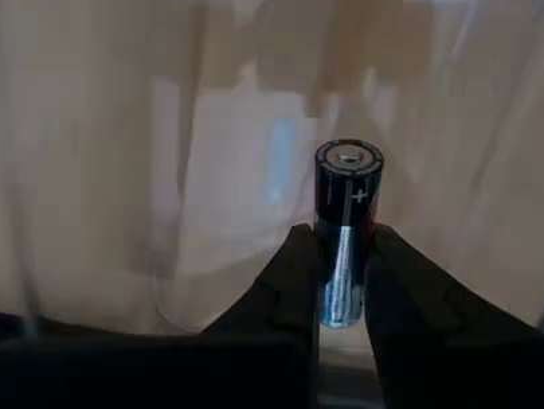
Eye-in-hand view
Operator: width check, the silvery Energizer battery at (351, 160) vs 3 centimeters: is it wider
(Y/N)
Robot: N
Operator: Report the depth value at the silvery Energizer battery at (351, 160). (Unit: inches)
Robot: 3.5 inches
